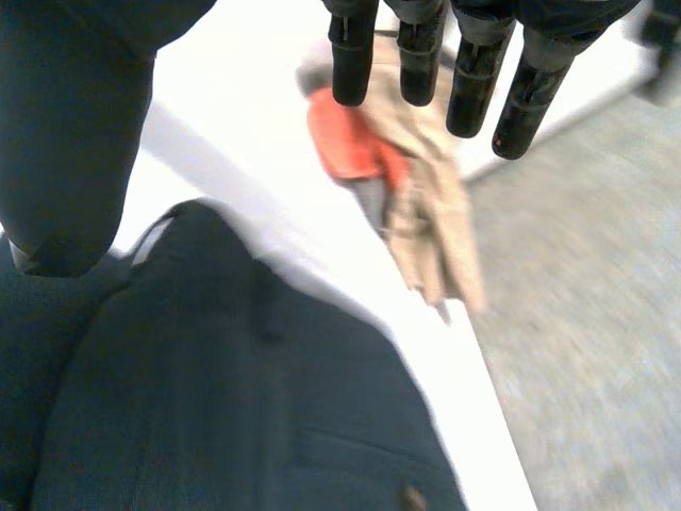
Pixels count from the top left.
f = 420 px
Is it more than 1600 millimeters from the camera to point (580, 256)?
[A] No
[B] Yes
[A]
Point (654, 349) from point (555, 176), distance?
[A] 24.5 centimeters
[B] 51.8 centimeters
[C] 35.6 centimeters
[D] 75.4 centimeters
[C]
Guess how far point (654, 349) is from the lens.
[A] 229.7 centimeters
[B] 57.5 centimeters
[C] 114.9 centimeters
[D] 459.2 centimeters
[B]
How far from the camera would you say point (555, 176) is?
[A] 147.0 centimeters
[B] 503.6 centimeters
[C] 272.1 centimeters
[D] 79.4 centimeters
[D]
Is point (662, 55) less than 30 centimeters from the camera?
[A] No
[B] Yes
[A]
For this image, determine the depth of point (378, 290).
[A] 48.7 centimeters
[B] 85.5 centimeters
[A]
